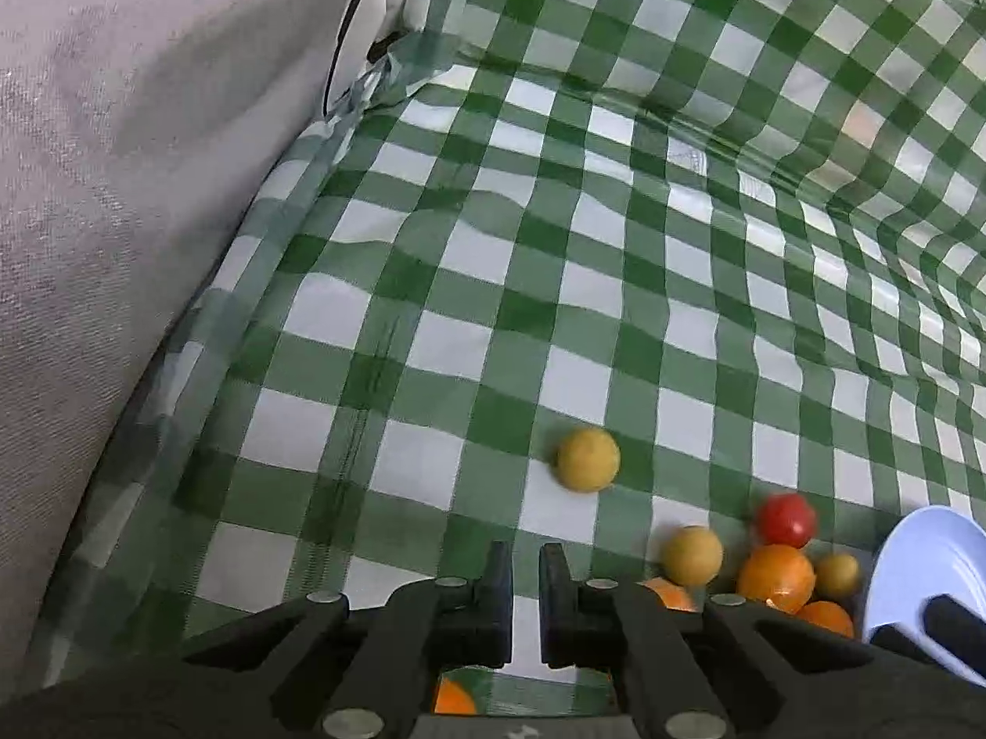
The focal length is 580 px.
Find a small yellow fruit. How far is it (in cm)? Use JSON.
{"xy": [588, 459], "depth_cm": 23.9}
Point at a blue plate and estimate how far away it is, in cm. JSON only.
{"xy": [936, 550], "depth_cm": 29.8}
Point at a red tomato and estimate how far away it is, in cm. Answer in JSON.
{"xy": [784, 519], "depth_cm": 26.3}
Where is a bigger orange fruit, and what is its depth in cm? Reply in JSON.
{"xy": [775, 575], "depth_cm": 23.7}
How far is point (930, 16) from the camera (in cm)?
27.7
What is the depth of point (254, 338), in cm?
22.9
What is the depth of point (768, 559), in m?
0.244
